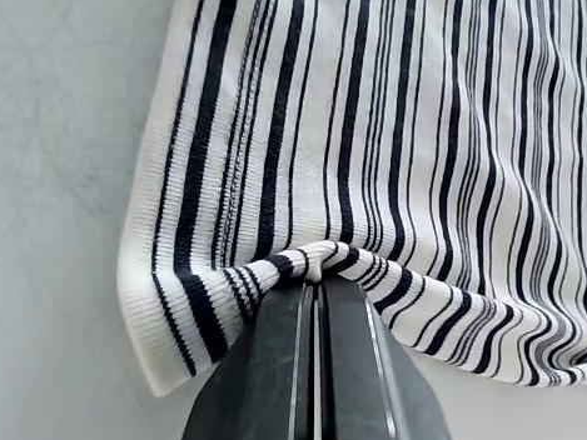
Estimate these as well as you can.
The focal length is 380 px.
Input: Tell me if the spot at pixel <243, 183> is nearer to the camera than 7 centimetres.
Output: No.
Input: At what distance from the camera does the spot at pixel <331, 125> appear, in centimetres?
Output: 11.6 centimetres.
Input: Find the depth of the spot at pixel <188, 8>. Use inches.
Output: 3.9 inches.
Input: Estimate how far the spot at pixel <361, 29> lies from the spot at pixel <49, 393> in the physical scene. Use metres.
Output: 0.130 metres.
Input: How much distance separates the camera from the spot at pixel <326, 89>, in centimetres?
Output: 11.7 centimetres.
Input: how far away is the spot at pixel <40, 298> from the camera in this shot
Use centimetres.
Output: 8.4 centimetres.
